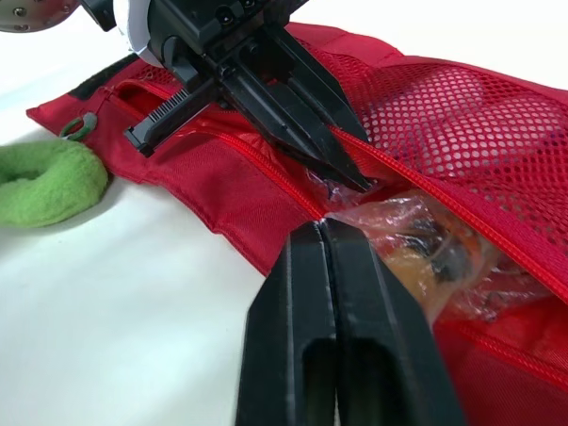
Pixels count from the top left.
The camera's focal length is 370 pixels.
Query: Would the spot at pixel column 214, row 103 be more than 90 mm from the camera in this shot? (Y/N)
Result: Y
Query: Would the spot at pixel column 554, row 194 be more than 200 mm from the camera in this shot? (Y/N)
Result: N
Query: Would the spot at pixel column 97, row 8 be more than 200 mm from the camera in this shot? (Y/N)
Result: N
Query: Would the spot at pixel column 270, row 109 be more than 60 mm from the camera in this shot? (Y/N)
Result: Y
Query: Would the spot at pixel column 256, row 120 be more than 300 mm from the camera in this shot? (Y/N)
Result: N
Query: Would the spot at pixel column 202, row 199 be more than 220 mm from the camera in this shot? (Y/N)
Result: N
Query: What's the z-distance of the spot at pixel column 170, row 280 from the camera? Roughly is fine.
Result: roughly 149 mm
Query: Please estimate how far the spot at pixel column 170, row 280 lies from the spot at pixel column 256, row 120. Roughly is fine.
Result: roughly 74 mm
